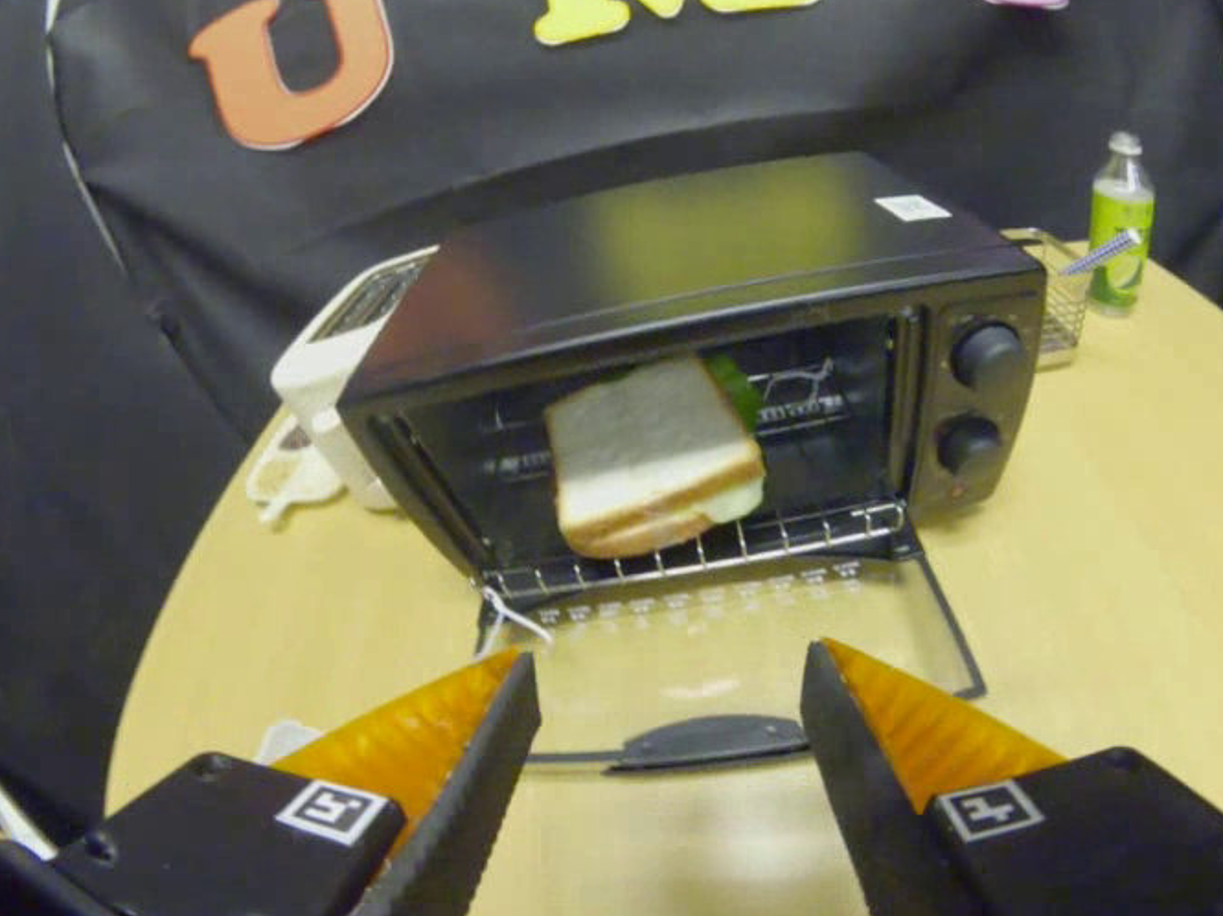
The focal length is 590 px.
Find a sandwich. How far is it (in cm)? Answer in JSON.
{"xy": [655, 455], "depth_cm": 28.8}
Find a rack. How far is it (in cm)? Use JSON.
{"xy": [705, 550], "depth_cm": 31.3}
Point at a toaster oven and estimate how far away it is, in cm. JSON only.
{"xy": [696, 344], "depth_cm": 22.9}
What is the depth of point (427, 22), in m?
0.492
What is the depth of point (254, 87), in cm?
48.4
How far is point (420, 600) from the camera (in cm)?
36.3
